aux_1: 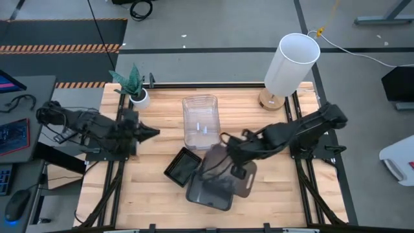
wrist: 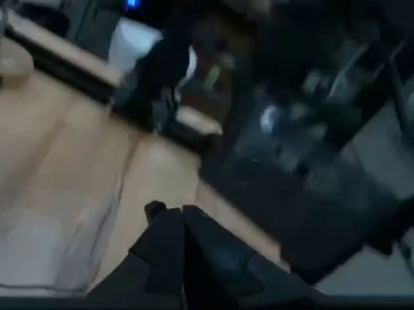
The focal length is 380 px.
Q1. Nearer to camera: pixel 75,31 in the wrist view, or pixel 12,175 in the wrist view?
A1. pixel 12,175 in the wrist view

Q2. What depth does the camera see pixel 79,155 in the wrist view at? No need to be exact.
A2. roughly 60 centimetres

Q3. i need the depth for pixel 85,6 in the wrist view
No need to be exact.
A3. roughly 289 centimetres

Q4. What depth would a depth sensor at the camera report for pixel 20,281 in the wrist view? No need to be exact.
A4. roughly 39 centimetres

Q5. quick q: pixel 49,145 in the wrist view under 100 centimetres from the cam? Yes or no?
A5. yes

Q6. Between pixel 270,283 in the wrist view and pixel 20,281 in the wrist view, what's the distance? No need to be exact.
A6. roughly 41 centimetres

